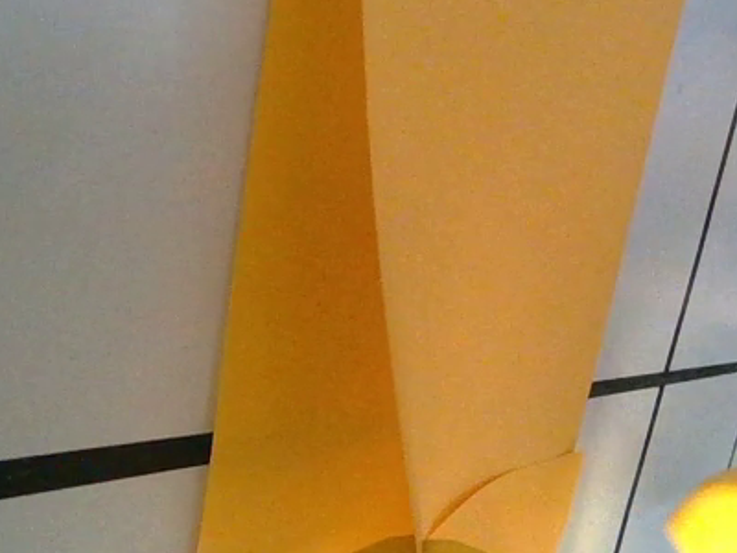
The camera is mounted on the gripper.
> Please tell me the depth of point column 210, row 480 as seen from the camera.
8.5 cm
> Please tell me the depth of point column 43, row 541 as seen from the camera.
7.3 cm
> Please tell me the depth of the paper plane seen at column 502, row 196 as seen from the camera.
11.2 cm
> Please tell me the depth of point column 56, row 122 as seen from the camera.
6.5 cm
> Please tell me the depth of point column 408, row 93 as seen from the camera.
9.3 cm
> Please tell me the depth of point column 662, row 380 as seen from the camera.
19.2 cm
